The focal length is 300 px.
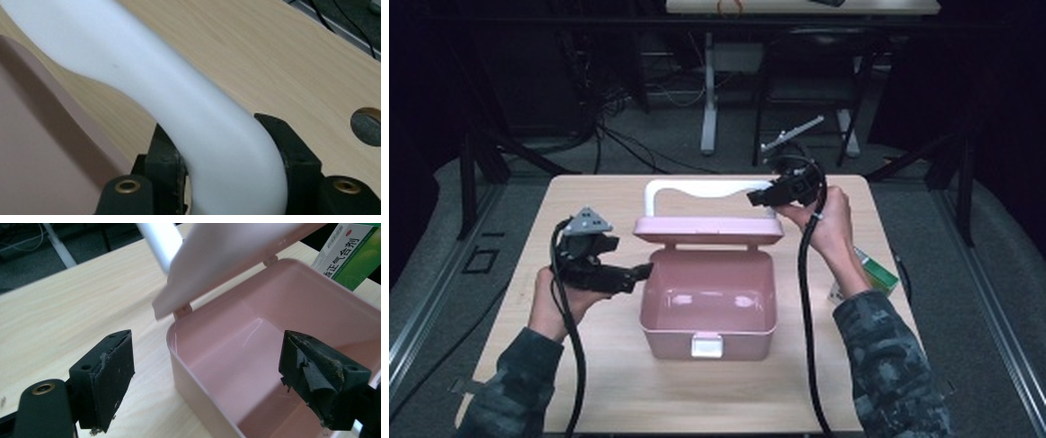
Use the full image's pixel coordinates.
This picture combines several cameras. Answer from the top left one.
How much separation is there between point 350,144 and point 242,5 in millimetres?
239

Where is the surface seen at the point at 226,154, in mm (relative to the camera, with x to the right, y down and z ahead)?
(9, 12, 76)

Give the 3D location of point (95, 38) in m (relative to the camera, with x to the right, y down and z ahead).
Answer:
(-0.027, -0.020, 0.088)

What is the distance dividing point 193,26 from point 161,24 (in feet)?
0.147

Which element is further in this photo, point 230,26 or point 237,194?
point 230,26

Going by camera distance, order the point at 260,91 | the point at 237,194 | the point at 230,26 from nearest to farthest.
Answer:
the point at 237,194 → the point at 260,91 → the point at 230,26

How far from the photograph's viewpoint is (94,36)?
8.8 cm

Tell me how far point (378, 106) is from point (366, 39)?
98.8cm

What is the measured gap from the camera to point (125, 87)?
88 millimetres

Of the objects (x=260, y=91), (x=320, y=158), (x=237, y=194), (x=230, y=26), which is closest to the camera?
(x=237, y=194)

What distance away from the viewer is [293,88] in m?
0.372

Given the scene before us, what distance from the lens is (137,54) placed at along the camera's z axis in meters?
0.083

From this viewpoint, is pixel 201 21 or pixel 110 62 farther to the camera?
pixel 201 21

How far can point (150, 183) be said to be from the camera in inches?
2.85

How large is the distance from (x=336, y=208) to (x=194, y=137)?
0.119 feet

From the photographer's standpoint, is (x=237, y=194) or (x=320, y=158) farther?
(x=320, y=158)

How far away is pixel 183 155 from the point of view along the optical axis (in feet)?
0.269

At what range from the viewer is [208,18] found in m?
0.429

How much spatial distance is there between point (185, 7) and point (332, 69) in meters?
0.217

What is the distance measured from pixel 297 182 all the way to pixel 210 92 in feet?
0.105

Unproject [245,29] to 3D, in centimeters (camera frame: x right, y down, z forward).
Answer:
(7.4, -10.5, 41.7)

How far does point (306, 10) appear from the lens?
1264mm

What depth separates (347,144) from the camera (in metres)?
0.336
